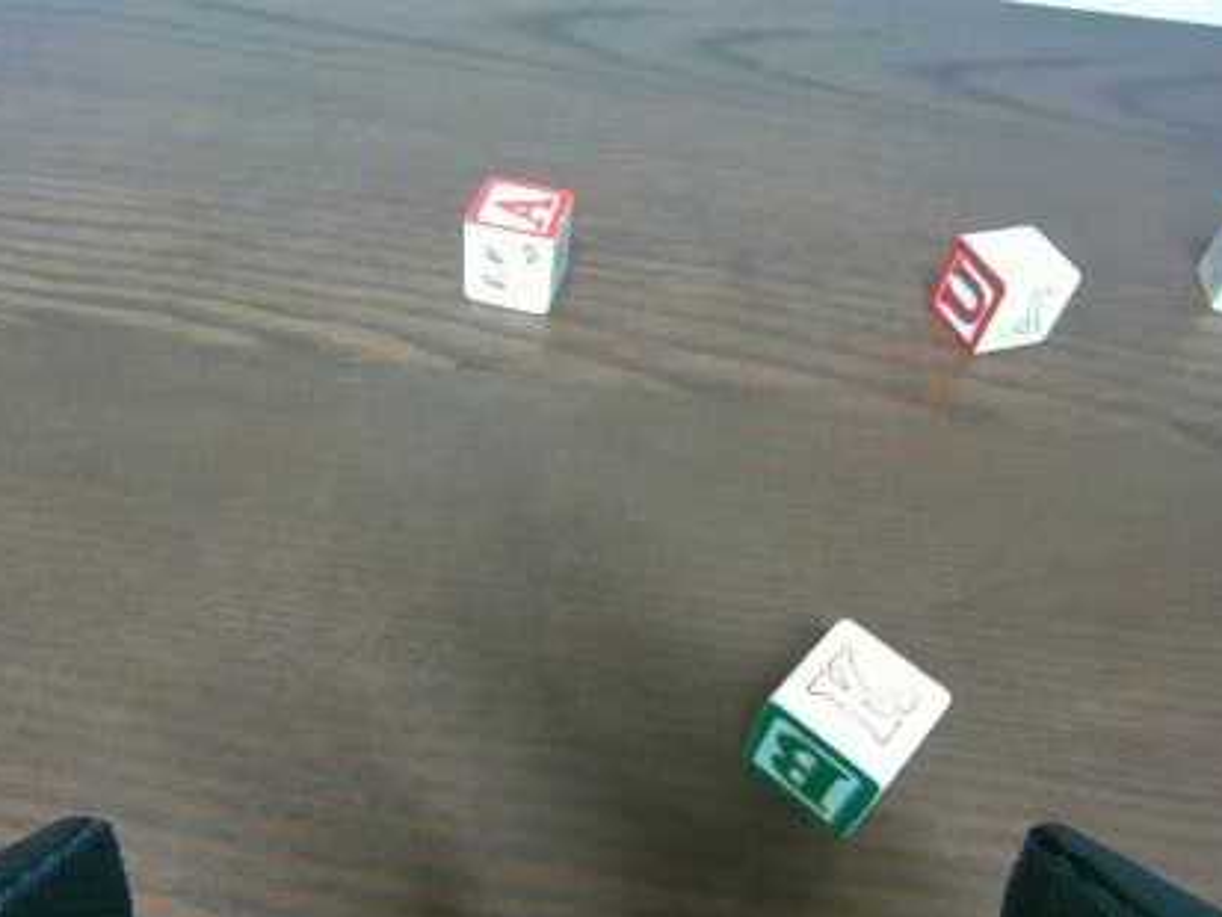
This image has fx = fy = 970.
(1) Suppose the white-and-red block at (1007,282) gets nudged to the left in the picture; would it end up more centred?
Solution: yes
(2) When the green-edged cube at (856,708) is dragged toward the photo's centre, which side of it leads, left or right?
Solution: left
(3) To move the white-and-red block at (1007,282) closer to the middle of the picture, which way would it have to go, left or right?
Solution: left
